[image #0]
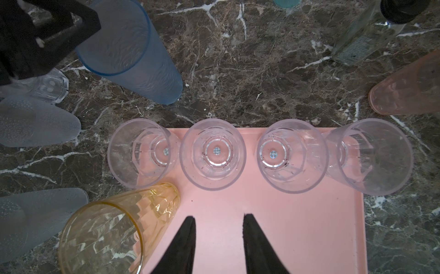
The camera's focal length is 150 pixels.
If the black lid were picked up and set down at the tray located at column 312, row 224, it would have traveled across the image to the left.
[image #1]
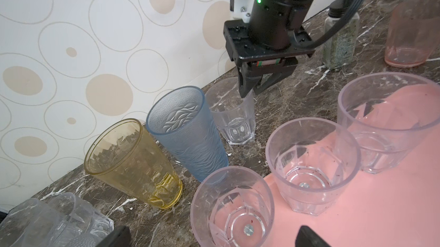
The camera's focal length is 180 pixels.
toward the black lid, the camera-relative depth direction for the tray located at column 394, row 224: farther
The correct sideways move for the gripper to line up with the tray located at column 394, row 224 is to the right.
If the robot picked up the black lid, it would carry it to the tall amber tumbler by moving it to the left in the frame.
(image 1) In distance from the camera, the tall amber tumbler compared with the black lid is closer.
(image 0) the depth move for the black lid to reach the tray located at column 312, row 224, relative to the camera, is farther
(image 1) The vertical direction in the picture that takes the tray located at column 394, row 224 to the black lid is up.
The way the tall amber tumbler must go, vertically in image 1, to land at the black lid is up.
